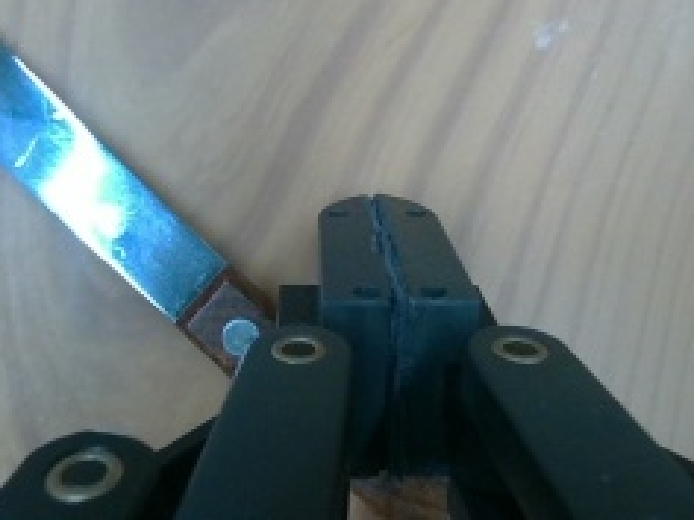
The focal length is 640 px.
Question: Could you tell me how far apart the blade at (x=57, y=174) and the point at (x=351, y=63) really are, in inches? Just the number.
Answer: 2.2

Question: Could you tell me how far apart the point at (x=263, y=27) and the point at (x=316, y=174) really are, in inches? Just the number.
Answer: 1.1

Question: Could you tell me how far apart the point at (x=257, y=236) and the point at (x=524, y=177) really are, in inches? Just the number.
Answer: 1.9

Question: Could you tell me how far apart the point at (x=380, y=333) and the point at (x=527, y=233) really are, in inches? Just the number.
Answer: 1.7

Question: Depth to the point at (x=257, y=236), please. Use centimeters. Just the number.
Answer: 11.1

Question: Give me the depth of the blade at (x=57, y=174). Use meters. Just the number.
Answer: 0.110

